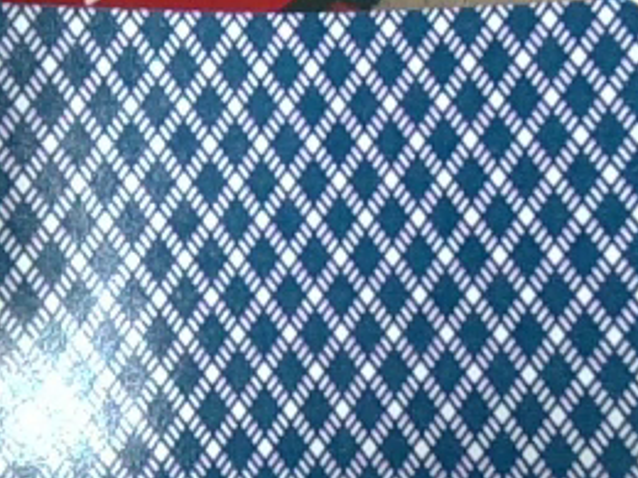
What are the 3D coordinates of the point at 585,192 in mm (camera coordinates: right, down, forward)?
(20, -4, 75)

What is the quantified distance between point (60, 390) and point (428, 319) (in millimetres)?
28

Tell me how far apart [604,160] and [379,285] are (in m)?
0.020

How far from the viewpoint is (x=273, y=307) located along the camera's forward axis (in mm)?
73

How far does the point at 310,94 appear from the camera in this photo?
73 mm

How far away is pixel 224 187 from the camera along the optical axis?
7.3 centimetres

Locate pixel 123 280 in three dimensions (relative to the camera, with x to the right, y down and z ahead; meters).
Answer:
(-0.015, 0.003, 0.072)

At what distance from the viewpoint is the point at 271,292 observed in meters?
0.073

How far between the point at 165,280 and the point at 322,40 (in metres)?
0.022

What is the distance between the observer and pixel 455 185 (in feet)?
0.244

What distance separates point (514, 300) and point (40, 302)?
0.036m

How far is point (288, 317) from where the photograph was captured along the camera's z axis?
0.240 ft

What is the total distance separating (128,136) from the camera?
0.071 m

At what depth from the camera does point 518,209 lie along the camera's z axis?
0.075m
